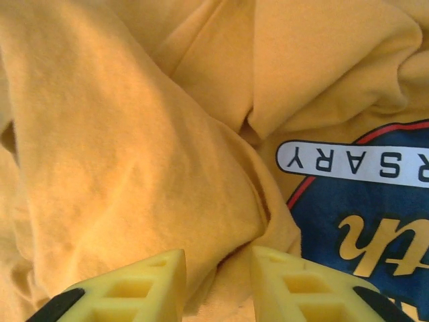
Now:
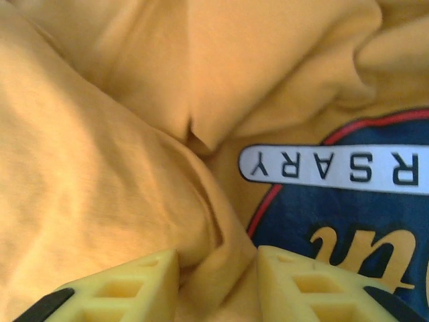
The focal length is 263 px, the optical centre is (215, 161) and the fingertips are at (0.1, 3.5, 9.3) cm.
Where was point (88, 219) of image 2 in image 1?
[158, 191]
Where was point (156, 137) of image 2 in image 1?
[217, 125]
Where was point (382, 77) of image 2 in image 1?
[415, 89]
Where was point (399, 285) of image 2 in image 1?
[418, 265]
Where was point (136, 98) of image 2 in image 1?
[197, 89]
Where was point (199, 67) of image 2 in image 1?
[263, 68]
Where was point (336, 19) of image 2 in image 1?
[385, 38]
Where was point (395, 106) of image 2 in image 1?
[422, 114]
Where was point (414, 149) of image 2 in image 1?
out of view
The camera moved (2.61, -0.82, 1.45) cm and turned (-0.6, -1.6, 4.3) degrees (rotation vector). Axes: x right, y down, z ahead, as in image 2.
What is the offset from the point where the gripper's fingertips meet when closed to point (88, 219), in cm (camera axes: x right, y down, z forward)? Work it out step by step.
Same point in image 1: (158, 191)
Lens distortion: small
With the camera's turn undone = (158, 191) rotated by (0.6, 1.6, -4.3) degrees = (168, 192)
Parallax in x = 168 - 88 = 80 px
Pixels from centre = 168 - 215 = -47 px
Depth = (focal length * move right - pixels from centre * move ahead) / parallax = (263 * 2.61 - (-47) * 1.45) / 80 = (686.43 - (-68.15)) / 80 = 754.58 / 80 = 9.4 cm
Right of the camera = (x - centre x) * depth / focal length = (88 - 215) * 9.4 / 263 = -4.5 cm
Down from the camera = (y - centre y) * depth / focal length = (219 - 161) * 9.4 / 263 = 2.1 cm
From the fingertips = (right, down, depth) - fingertips = (-4.5, 2.1, 9.4) - (0.1, 3.5, 9.3) = (-4.6, -1.4, 0.1) cm
Between the fingers? maybe
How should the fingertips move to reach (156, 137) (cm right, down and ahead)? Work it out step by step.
Same point in image 1: (217, 125)
Lens distortion: small
With the camera's turn undone = (217, 125) rotated by (0.6, 1.6, -4.3) degrees = (222, 122)
Parallax in x = 222 - 156 = 66 px
Pixels from centre = 222 - 215 = 7 px
Depth = (focal length * move right - pixels from centre * move ahead) / parallax = (263 * 2.61 - 7 * 1.45) / 66 = (686.43 - 10.15) / 66 = 676.28 / 66 = 10.2 cm
Right of the camera = (x - centre x) * depth / focal length = (156 - 215) * 10.2 / 263 = -2.3 cm
Down from the camera = (y - centre y) * depth / focal length = (137 - 161) * 10.2 / 263 = -0.9 cm
From the fingertips = (right, down, depth) - fingertips = (-2.3, -0.9, 10.2) - (0.1, 3.5, 9.3) = (-2.4, -4.4, 0.9) cm
Between the fingers? no
